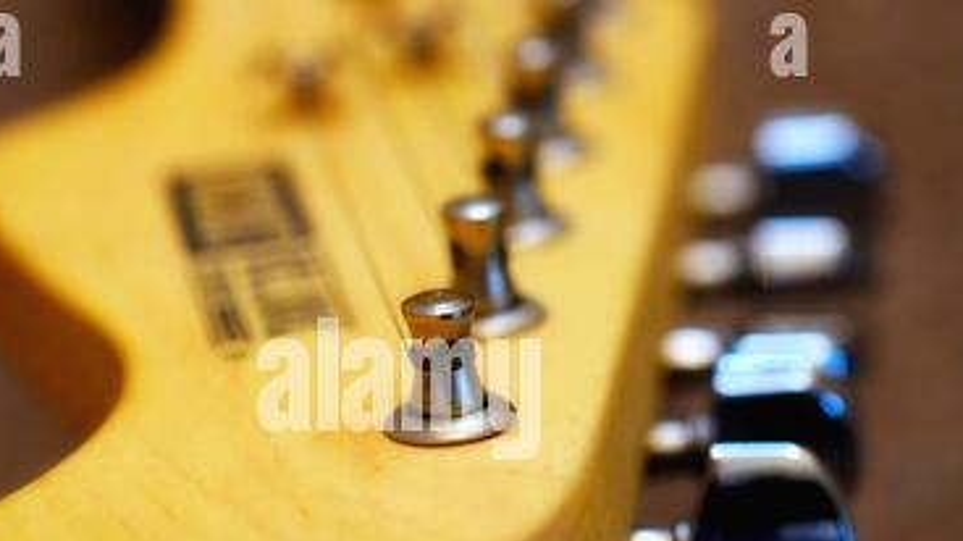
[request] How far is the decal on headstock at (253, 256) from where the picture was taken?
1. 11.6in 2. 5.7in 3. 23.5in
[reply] 1. 11.6in
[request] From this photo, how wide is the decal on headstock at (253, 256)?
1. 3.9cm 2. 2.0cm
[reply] 2. 2.0cm
